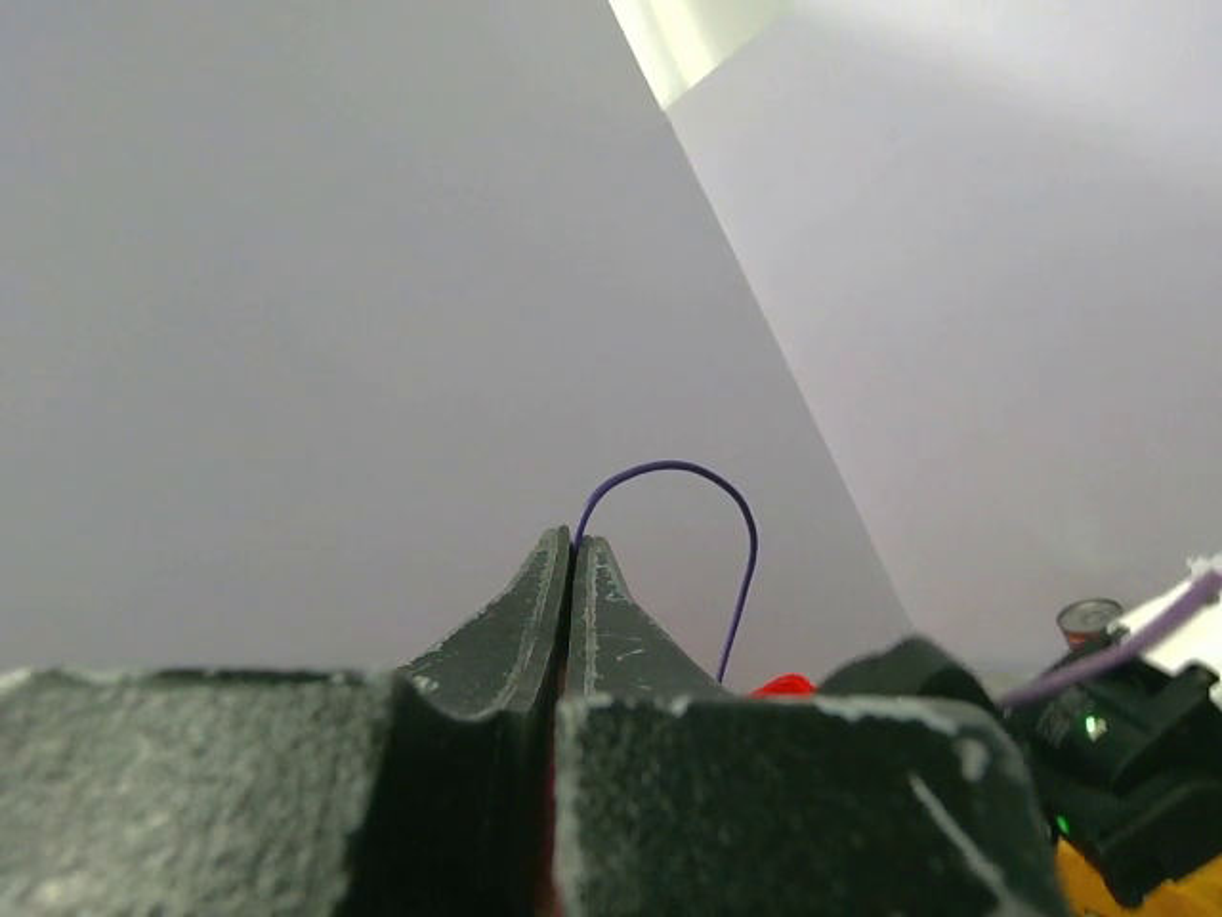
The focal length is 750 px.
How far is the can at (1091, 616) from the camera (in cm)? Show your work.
True size: about 7.0 cm
Edges: (1061, 631), (1116, 604)
Size in pixels = sqrt((1116 - 1061)^2 + (631 - 604)^2) = 61 px
Depth = focal length * true size / size in pixels = 750 * 7.0 / 61 = 86.1 cm
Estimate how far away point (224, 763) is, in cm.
3.2
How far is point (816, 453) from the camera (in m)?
1.08
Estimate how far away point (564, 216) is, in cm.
88.8
